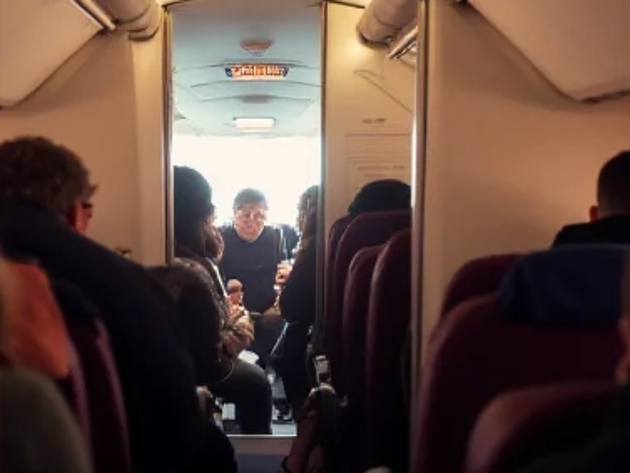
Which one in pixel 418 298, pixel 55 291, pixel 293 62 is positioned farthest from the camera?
pixel 293 62

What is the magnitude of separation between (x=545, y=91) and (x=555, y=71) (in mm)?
289

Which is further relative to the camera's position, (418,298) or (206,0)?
(206,0)

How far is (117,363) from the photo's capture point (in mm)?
2807

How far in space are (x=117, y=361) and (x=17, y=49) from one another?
2558 millimetres

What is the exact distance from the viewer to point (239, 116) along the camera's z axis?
471 inches

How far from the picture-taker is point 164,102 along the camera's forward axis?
617 centimetres

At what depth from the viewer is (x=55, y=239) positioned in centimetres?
261

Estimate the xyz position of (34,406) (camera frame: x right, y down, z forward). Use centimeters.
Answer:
(-44, 27, 148)

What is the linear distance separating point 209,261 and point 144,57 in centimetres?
152

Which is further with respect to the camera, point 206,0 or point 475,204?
point 206,0

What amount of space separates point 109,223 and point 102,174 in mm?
322

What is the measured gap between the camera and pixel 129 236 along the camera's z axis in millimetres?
6145

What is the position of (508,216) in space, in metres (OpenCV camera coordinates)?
(0.95, -0.10, 4.78)

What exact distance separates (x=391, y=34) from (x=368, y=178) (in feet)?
3.93

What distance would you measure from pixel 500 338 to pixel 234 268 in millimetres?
6327

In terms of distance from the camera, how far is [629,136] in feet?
16.0

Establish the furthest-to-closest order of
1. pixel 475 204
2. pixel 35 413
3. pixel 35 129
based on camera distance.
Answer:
pixel 35 129 → pixel 475 204 → pixel 35 413

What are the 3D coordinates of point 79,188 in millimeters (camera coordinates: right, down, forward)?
(-733, -151, 2911)

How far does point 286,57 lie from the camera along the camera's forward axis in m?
8.89

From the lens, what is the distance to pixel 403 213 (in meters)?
5.33

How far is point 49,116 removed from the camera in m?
5.98

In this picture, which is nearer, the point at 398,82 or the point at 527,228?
the point at 527,228
